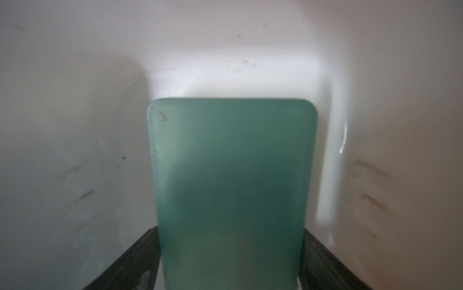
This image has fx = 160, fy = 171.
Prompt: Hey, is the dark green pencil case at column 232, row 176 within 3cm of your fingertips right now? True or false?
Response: false

